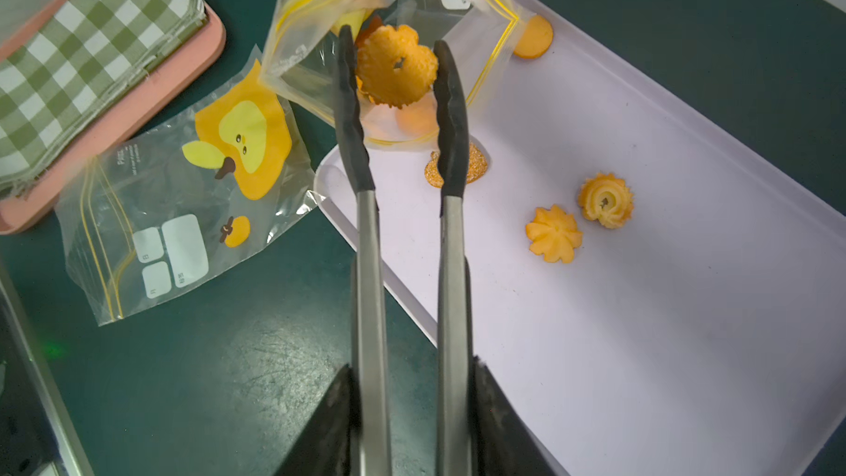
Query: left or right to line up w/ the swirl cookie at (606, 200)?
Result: right
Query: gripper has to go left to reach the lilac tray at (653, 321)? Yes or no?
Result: No.
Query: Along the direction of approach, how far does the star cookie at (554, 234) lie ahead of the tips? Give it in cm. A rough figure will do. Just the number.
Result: 15
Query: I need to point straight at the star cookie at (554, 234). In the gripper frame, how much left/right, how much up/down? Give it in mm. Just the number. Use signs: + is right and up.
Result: (113, -42)
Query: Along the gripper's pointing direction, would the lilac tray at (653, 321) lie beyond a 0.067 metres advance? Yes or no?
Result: Yes.
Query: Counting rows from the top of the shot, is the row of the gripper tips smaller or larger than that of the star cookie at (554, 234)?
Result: Larger.
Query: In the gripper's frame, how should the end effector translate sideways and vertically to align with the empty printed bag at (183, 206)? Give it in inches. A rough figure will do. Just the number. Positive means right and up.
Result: (-9, -2)
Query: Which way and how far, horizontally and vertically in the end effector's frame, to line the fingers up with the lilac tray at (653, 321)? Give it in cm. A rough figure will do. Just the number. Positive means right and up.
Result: (18, -9)
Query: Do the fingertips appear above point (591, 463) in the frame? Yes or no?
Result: Yes.
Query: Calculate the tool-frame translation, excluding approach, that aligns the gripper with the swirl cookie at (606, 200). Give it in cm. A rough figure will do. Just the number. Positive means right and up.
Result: (16, -2)
